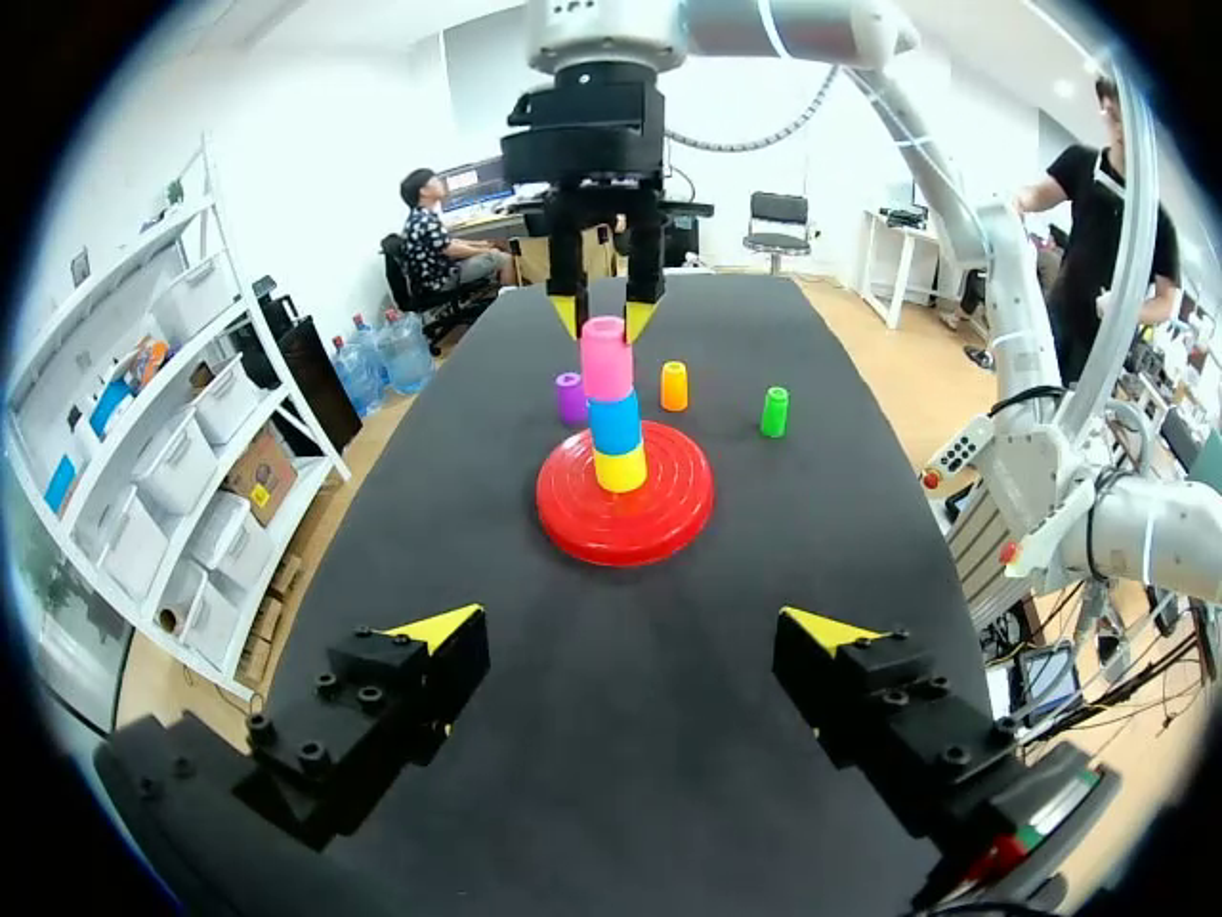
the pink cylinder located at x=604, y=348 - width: 4 cm
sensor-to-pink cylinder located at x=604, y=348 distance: 27 cm
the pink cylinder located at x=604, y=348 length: 6 cm
